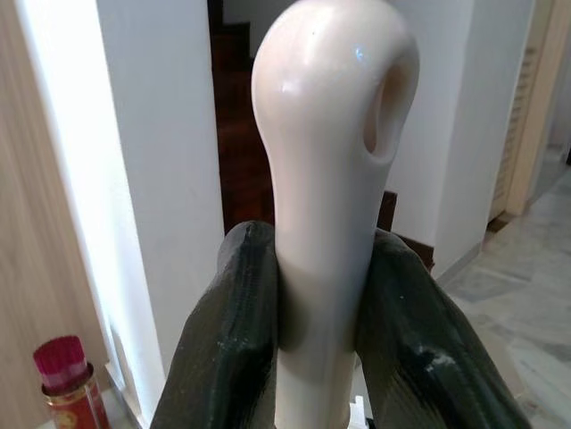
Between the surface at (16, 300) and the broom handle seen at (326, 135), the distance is 1.031 m.
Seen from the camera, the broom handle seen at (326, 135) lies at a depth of 0.058 m.
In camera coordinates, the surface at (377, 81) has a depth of 0.058 m.
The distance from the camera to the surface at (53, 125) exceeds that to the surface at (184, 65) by 0.243 m.
